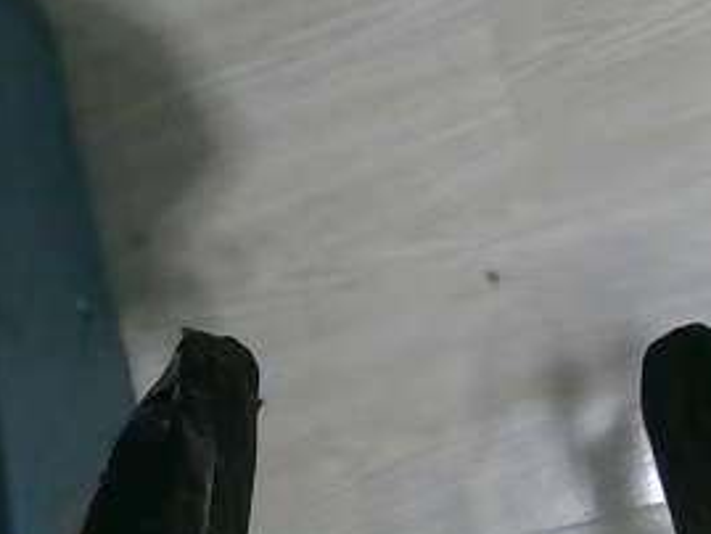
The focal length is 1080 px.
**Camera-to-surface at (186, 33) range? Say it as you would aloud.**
Eighty-seven centimetres.

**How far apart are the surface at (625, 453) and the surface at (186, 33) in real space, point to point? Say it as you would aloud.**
Forty-seven centimetres.

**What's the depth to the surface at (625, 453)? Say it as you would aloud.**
Seventy-one centimetres.

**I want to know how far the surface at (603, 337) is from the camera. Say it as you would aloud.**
Seventy-two centimetres.

